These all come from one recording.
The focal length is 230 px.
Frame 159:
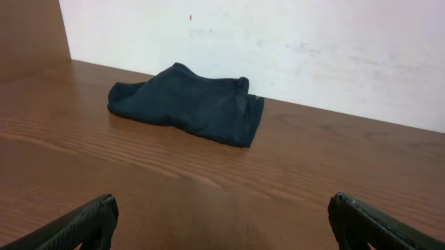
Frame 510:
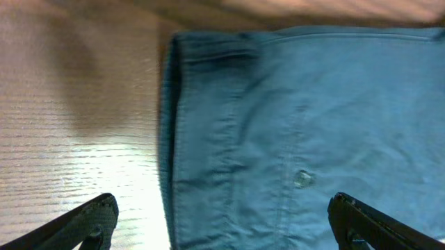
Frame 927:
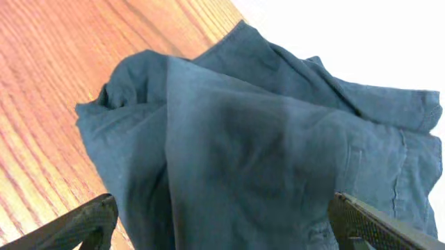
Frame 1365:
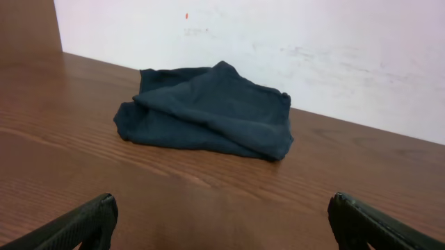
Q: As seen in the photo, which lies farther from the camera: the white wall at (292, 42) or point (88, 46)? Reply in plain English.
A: That's point (88, 46).
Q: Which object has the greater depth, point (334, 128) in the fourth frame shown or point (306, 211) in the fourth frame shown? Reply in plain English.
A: Farther: point (334, 128) in the fourth frame shown
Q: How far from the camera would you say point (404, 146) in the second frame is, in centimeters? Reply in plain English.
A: I'd say 27.9 cm.
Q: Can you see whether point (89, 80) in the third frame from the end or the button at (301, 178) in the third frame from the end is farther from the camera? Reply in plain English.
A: I think the button at (301, 178) in the third frame from the end.
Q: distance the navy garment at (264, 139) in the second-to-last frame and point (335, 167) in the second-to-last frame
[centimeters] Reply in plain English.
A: Just about 9.2 cm.
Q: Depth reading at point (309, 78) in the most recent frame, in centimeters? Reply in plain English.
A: Looks like 56.0 cm.
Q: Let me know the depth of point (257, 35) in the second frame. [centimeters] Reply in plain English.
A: 17.2 cm, roughly.
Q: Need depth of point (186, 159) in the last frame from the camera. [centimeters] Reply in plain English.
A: The depth is 36.4 cm.
